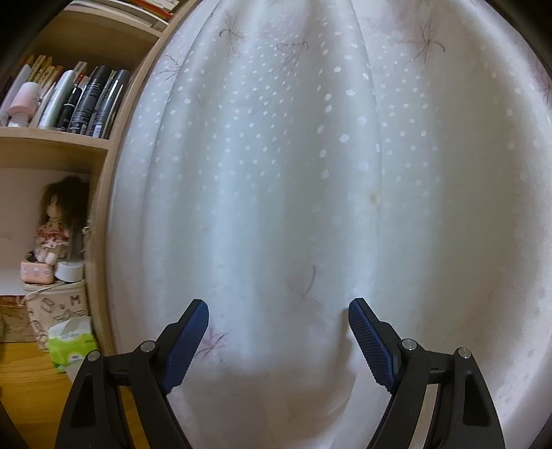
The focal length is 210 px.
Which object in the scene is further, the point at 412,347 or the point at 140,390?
the point at 412,347

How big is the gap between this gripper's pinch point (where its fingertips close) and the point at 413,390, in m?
0.09

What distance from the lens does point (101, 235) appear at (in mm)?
292

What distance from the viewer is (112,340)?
297mm

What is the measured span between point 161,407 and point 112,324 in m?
0.40

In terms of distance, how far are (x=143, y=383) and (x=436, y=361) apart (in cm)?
11.0

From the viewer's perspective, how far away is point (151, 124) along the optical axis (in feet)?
0.78

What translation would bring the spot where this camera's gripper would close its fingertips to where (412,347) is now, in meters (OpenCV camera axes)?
(0.054, 0.006, -0.062)

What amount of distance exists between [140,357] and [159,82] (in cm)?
38.6

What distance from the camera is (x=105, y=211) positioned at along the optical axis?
29.0 centimetres

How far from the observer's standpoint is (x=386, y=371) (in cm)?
6.5

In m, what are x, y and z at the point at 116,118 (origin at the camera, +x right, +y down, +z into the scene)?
(-0.312, -0.240, 0.263)

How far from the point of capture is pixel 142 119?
0.24 metres

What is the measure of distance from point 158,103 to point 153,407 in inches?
14.09

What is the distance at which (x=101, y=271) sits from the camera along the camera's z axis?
295 mm

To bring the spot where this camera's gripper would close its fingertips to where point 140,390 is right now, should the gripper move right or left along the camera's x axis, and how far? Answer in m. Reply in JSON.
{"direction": "left", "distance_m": 0.046}

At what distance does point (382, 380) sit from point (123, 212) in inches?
13.58

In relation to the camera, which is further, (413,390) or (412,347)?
(412,347)

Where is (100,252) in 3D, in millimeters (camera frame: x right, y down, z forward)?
(-332, 15, 293)

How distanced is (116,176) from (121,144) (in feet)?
0.21

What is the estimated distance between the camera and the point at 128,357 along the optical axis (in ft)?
0.20

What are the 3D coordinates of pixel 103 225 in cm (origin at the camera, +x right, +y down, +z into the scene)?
(-32.4, -3.5, 29.1)

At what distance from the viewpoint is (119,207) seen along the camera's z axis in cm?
25.4
